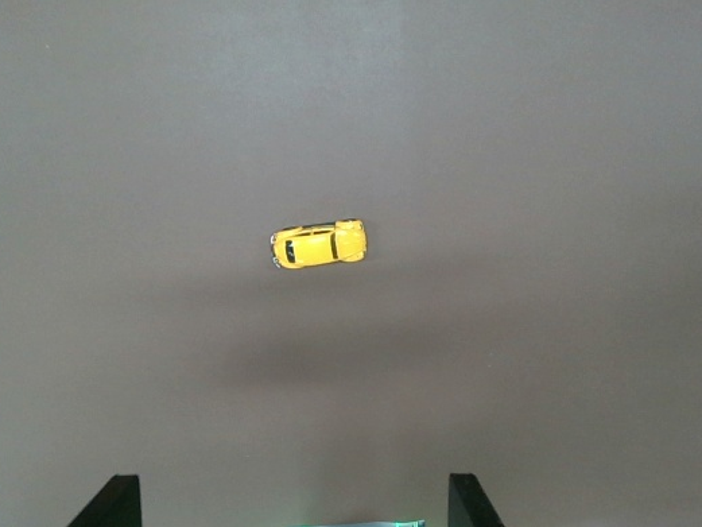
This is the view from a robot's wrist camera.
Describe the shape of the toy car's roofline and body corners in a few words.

Rounded and curved

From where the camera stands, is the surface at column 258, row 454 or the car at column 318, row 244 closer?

The car at column 318, row 244 is closer.

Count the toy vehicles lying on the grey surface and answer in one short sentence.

There is one toy vehicle on the surface.

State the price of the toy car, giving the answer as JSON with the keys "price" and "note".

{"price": null, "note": "The price can't be told from the photo."}

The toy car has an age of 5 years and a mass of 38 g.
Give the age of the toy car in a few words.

5 years

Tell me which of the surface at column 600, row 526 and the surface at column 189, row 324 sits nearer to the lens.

The nearer one is the surface at column 189, row 324.

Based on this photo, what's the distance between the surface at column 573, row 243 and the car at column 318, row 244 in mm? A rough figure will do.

304 mm

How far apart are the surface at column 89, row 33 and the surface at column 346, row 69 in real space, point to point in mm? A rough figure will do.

Estimated: 277 mm.

